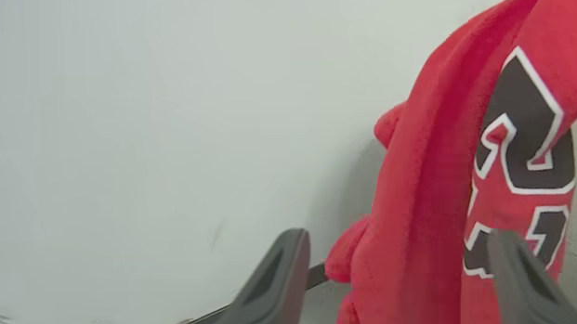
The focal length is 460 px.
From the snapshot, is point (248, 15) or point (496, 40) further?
point (248, 15)

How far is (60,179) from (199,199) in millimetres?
153

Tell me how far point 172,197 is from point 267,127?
0.472 ft

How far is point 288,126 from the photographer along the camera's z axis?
645mm

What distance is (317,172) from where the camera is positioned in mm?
710

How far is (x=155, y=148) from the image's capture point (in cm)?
56.6

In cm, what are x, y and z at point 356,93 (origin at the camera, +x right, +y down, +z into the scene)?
(9.9, -10.3, 67.7)

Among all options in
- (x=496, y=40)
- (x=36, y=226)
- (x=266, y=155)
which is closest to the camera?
(x=496, y=40)

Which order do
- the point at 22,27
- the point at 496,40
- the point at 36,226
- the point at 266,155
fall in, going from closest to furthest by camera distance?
1. the point at 496,40
2. the point at 22,27
3. the point at 36,226
4. the point at 266,155

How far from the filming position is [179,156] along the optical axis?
1.921 ft

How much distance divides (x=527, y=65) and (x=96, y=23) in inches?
17.30

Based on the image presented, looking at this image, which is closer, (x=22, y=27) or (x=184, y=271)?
(x=22, y=27)

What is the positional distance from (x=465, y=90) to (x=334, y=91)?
51.3cm

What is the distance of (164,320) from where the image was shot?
69.3cm

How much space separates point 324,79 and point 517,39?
50.5 centimetres

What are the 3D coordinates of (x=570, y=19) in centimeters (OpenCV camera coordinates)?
(9.2, -4.8, 13.5)

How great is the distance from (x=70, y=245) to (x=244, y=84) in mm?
264

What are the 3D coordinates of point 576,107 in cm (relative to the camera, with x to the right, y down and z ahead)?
(8.9, -1.8, 12.7)

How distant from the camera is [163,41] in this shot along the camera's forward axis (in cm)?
51.9

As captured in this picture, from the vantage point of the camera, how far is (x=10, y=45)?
0.46m

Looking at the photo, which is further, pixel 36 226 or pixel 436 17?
pixel 436 17

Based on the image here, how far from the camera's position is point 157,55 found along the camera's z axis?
1.711 feet

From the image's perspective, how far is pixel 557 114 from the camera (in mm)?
129
